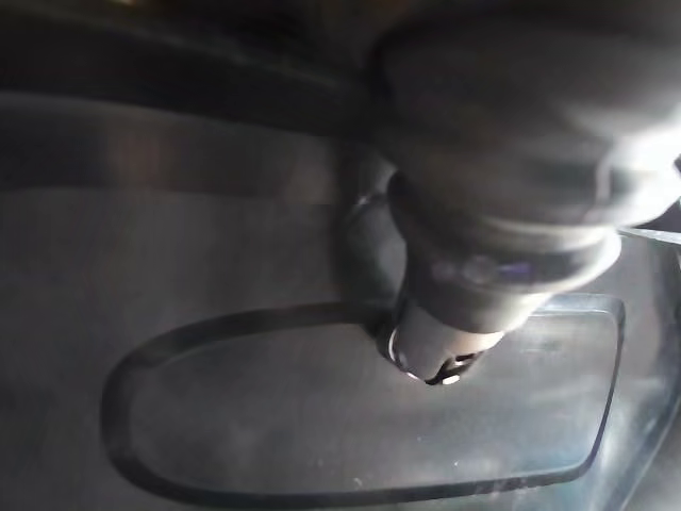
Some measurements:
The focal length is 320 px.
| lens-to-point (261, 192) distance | 3.6 in |
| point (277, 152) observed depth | 3.5 in |
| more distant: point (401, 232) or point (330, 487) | Point (330, 487) |
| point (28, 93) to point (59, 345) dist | 2.5 in |
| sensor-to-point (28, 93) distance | 2.8 in |
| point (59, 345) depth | 3.4 in |
